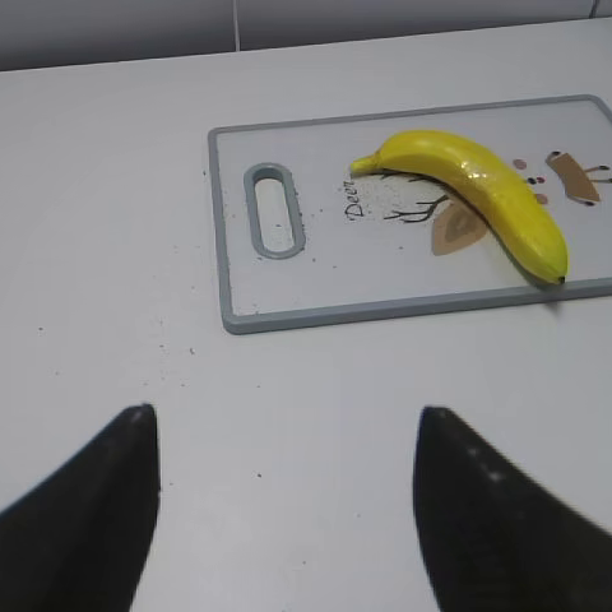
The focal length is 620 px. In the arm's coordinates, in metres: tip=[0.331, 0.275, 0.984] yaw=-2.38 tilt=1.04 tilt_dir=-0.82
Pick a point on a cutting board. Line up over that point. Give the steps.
Cutting board: at (399, 300)
Where the gripper would land: below the image
Error right in the image ~ 0.087 m
Error up in the image ~ 0.216 m
Image right, in the arm's axes = (cos(yaw), sin(yaw)) = (cos(-2.38), sin(-2.38)) = (-0.724, -0.690)
Image up, in the arm's axes = (-sin(yaw), cos(yaw)) = (0.690, -0.724)
Move = error right * image right + error up * image up = 0.087 * (-0.724, -0.690) + 0.216 * (0.690, -0.724) = (0.086, -0.216) m
Target = tip + move = (0.331, 0.275) + (0.086, -0.216) = (0.417, 0.059) m
Distance to move = sqrt(0.086**2 + (-0.216)**2) = 0.232 m
Lined up before moving (within 0.02 m)? 0.232 >= 0.02, so no
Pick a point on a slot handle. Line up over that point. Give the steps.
Slot handle: at (274, 211)
Where the gripper would land: below the image
Error right in the image ~ 0.000 m
Error up in the image ~ 0.310 m
Image right, in the arm's axes = (cos(yaw), sin(yaw)) = (cos(-2.38), sin(-2.38)) = (-0.724, -0.690)
Image up, in the arm's axes = (-sin(yaw), cos(yaw)) = (0.690, -0.724)
Move = error right * image right + error up * image up = 0.000 * (-0.724, -0.690) + 0.310 * (0.690, -0.724) = (0.214, -0.224) m
Target = tip + move = (0.331, 0.275) + (0.214, -0.224) = (0.545, 0.051) m
Distance to move = sqrt(0.214**2 + (-0.224)**2) = 0.310 m
Lined up before moving (within 0.02 m)? 0.310 >= 0.02, so no
